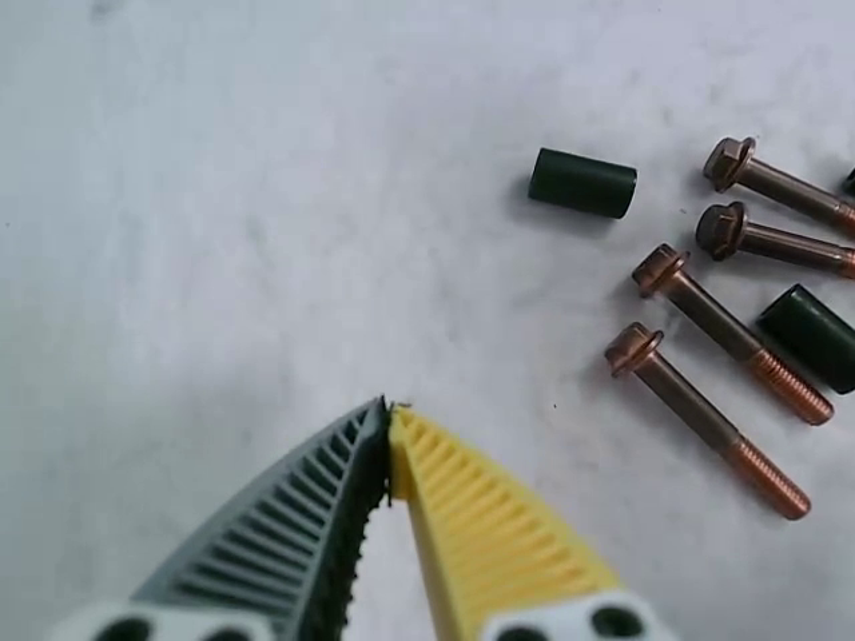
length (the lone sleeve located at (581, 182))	3.1 centimetres.
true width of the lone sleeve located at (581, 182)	1.6 centimetres.
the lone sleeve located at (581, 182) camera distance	18.9 centimetres.
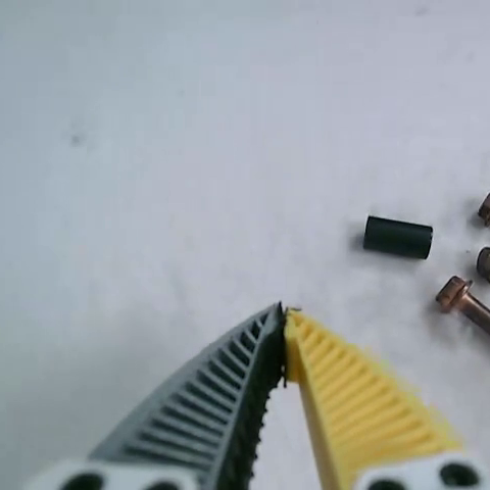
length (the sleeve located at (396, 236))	3.1 centimetres.
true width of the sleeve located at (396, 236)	1.6 centimetres.
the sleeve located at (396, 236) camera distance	21.7 centimetres.
